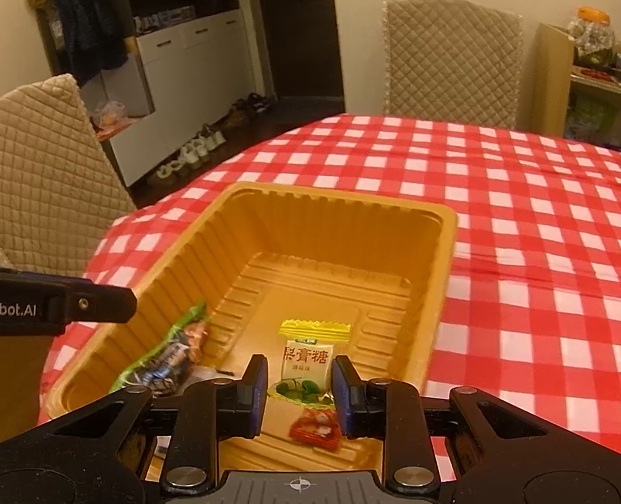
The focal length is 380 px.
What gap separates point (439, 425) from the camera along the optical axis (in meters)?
0.084

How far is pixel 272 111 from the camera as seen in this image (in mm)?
3016

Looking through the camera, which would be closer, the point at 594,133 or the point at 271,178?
the point at 271,178

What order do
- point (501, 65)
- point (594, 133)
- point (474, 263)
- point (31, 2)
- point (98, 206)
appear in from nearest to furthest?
1. point (474, 263)
2. point (98, 206)
3. point (501, 65)
4. point (594, 133)
5. point (31, 2)

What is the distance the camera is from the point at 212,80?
2.560 metres

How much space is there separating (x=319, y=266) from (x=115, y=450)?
1.013 ft

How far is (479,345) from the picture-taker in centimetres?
27.5

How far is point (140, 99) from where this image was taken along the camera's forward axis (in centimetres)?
201.1

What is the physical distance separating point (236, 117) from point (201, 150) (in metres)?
0.544

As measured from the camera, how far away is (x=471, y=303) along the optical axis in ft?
1.009

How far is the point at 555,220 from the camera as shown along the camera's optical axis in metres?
0.387

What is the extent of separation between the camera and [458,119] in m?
1.114

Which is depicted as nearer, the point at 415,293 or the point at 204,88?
the point at 415,293

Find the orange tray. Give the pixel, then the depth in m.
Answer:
(449, 224), 0.288 m

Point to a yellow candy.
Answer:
(307, 354)

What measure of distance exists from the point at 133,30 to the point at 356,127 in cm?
193.1

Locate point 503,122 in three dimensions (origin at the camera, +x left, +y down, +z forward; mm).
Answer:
(-604, -410, 1062)

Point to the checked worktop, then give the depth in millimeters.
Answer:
(534, 204), 413 millimeters

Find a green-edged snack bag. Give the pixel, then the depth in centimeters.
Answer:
[168,354], 26.0 centimeters

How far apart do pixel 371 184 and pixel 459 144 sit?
18.9 centimetres

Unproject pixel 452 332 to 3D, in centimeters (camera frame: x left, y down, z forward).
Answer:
(-11.3, 6.2, 28.9)
